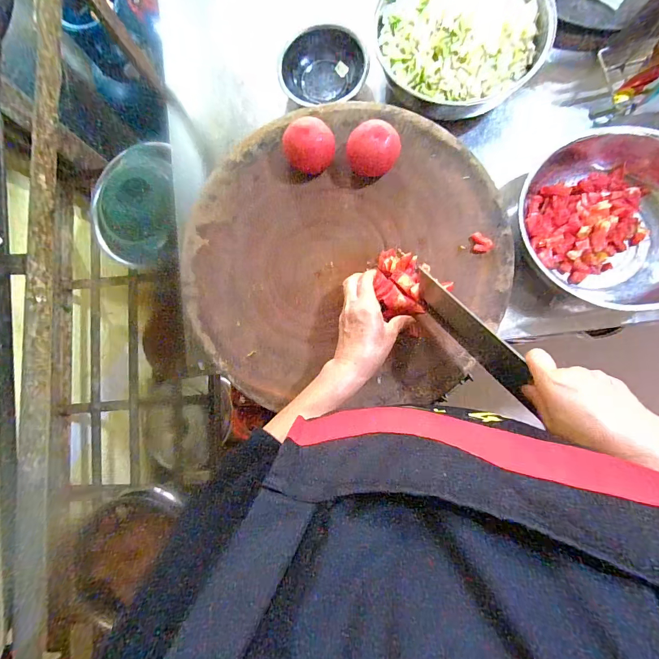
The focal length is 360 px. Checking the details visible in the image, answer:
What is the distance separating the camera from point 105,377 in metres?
1.08

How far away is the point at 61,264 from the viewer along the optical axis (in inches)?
35.23

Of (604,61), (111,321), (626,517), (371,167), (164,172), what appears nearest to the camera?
(626,517)

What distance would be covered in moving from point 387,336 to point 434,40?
1.466ft

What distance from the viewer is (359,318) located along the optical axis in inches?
17.29

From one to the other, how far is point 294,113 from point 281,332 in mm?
335

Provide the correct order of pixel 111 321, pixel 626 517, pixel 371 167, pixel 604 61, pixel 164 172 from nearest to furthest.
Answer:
1. pixel 626 517
2. pixel 371 167
3. pixel 604 61
4. pixel 164 172
5. pixel 111 321

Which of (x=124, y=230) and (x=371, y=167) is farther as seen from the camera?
(x=124, y=230)

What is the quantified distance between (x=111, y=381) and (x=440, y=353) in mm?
1014

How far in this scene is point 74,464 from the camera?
2.932ft

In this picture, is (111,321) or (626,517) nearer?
(626,517)

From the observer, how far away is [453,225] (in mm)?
525

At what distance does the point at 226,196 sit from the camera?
0.55 meters

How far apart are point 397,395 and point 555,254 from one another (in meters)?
0.32

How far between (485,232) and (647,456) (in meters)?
0.33

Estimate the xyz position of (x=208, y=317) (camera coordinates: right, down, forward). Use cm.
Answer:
(-17.6, -1.7, 53.2)

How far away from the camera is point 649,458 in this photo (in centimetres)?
26.8

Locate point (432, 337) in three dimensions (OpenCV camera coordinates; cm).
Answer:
(14.1, 1.1, 50.1)

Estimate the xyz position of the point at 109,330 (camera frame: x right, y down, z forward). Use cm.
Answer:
(-68.0, 0.3, 112.5)

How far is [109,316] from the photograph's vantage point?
1114mm

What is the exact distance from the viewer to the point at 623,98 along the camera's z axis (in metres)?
0.56

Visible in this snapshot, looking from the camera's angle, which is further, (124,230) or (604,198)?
(124,230)

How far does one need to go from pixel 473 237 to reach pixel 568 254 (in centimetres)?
15.6
